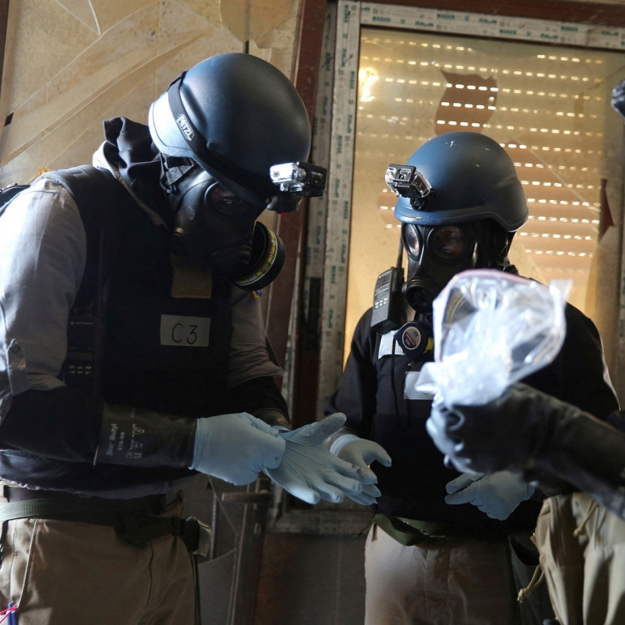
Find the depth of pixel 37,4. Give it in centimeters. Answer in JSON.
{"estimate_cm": 275.2}

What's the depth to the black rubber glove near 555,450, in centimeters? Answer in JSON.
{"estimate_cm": 129.1}

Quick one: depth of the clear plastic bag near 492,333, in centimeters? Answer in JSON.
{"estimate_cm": 132.8}

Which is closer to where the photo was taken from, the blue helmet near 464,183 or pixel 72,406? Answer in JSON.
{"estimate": "pixel 72,406"}

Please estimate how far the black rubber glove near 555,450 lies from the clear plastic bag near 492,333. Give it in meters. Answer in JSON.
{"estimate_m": 0.156}

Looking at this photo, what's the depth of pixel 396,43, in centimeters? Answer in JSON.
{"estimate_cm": 294.2}

